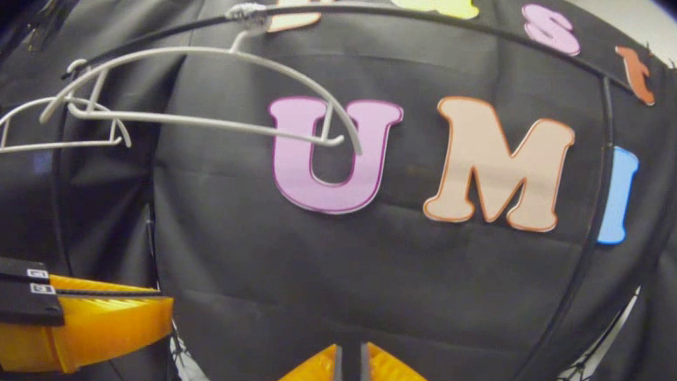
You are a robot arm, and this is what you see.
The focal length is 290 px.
(1) Give me the depth of point (509, 75).
Solution: around 533 mm
(2) Need the closer of point (217, 373) and point (441, 236) to the camera.
Solution: point (441, 236)
(3) How much more distant than point (199, 356) is point (176, 365)?
Solution: around 131 mm
(4) Tell me how far into the scene point (296, 155) sits, measured from the camera.
Solution: around 651 mm
(5) Report the depth value at point (359, 224).
Solution: around 632 mm
(6) Point (199, 356) from point (296, 155), distance?
Solution: around 822 mm
(7) Based on this photo, what's the distance between point (217, 373) and point (359, 224)?
Solution: around 785 mm
(8) Distance from point (176, 365) to point (509, 75)?
Solution: around 1666 mm
